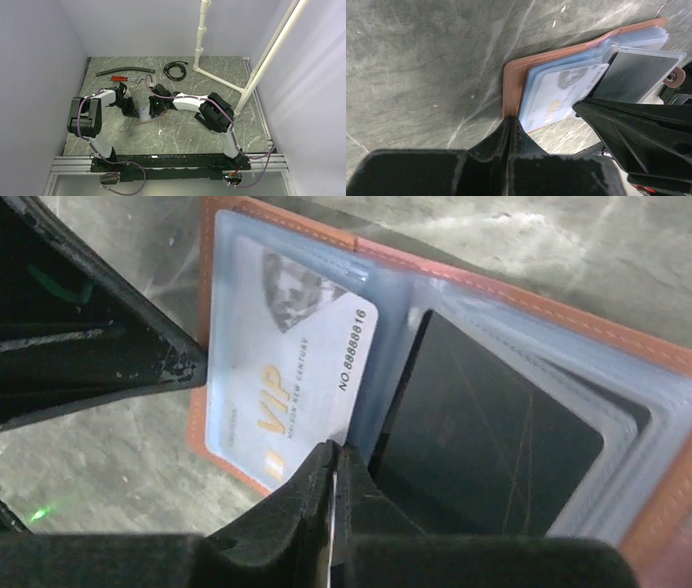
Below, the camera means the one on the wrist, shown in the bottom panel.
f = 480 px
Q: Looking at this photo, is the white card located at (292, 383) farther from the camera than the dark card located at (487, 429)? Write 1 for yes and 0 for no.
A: 1
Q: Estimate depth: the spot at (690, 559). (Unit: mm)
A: 118 millimeters
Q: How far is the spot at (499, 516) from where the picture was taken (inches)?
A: 5.0 inches
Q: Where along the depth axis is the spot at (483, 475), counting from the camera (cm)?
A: 12.8 centimeters
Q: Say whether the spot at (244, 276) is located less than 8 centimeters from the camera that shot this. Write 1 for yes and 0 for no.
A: 0
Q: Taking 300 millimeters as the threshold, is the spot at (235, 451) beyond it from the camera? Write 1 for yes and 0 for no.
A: 0
